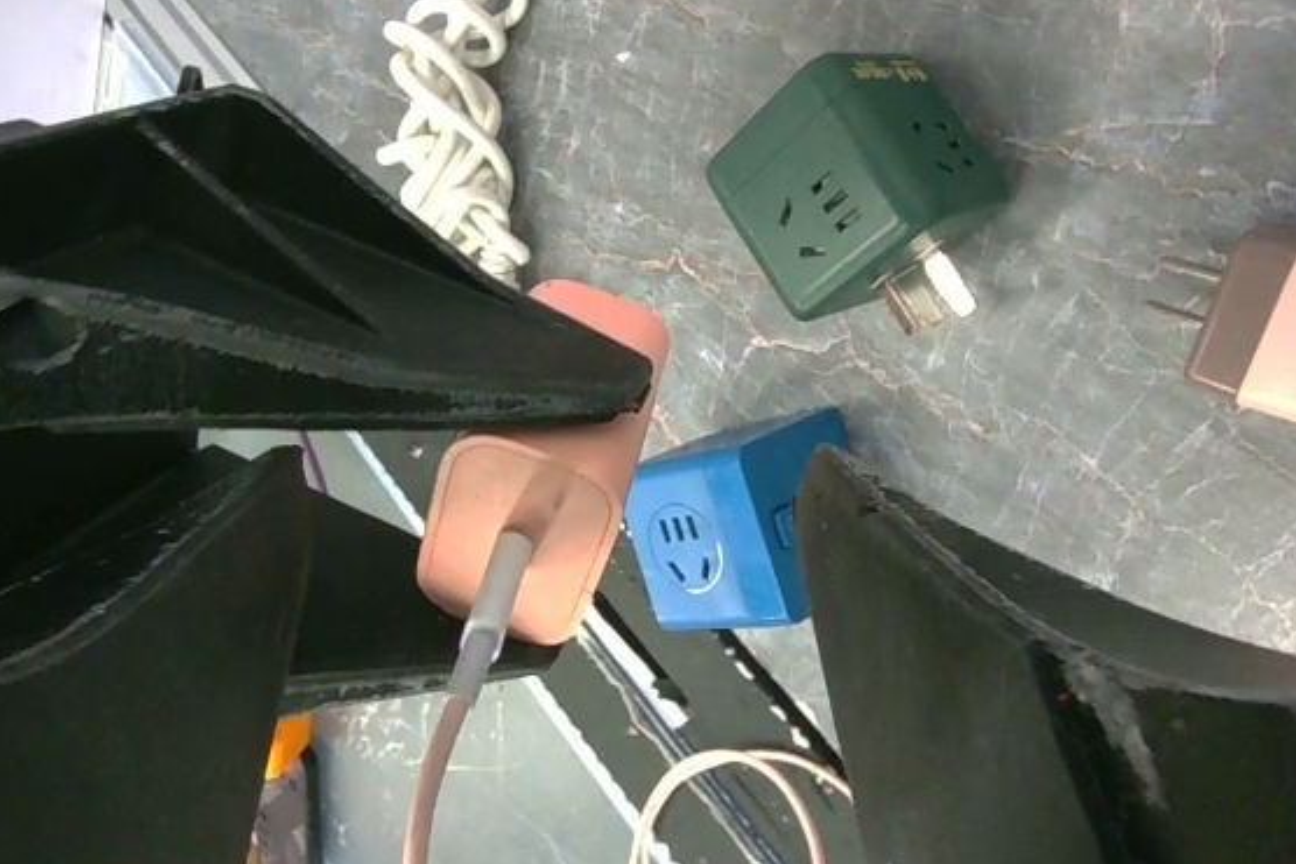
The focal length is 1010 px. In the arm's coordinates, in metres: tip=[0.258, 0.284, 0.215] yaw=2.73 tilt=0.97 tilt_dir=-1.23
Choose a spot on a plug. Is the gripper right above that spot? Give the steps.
Plug: at (854, 180)
Where the gripper would land: (552, 465)
Gap right in the image ≈ -0.037 m (measured parallel to the ground, though from here the point appears right of the landing spot)
Gap up in the image ≈ 0.033 m
Image right, in the arm's axes = (cos(yaw), sin(yaw)) = (cos(2.73), sin(2.73)) = (-0.916, 0.400)
Image up, in the arm's axes = (-sin(yaw), cos(yaw)) = (-0.400, -0.916)
Move = gap right * image right + gap up * image up = -0.037 * (-0.916, 0.400) + 0.033 * (-0.400, -0.916) = (0.021, -0.045) m
Goal = tip + move = (0.258, 0.284) + (0.021, -0.045) = (0.279, 0.239) m
Distance to move = sqrt(0.021^2 + (-0.045)^2) = 0.050 m
Lined up (within 0.02 m)? 0.050 >= 0.02, so no
